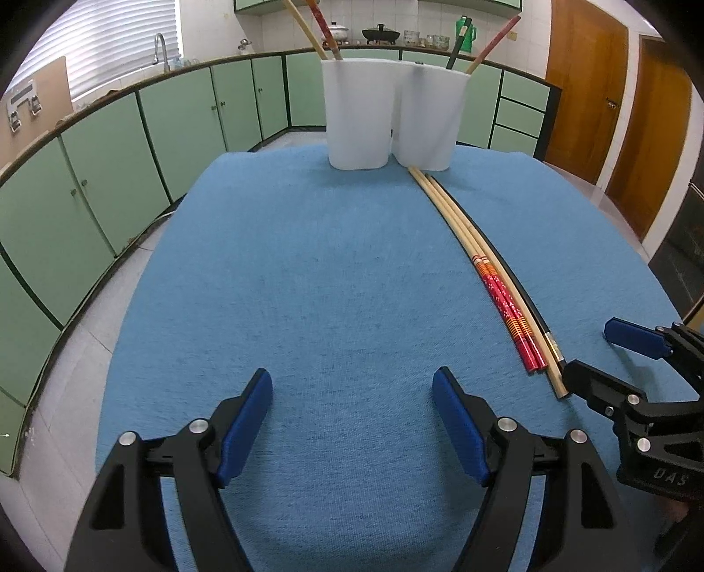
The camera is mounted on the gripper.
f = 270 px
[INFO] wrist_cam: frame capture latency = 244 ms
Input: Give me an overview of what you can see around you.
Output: I'm looking over a table covered in blue cloth, with a few chopsticks lying on it and a white holder with more sticks standing in it at the far end. Black gripper fingers with blue pads reach in from the bottom and the right. Behind the table is a kitchen with green cabinets, a window with blinds and brown wooden doors.
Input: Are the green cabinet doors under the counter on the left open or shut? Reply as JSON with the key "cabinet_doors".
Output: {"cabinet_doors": "shut"}
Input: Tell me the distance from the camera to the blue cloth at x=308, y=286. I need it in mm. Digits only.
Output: 163
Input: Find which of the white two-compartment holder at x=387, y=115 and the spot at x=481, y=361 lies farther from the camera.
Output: white two-compartment holder at x=387, y=115
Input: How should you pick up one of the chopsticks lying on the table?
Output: Grip a single stick gently across its thin width near the middle, without dragging the ones beside it.
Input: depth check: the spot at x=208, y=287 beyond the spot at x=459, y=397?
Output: yes
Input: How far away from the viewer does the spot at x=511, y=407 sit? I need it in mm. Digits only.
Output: 111
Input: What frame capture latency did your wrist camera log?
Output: The logged frame capture latency was 244 ms.
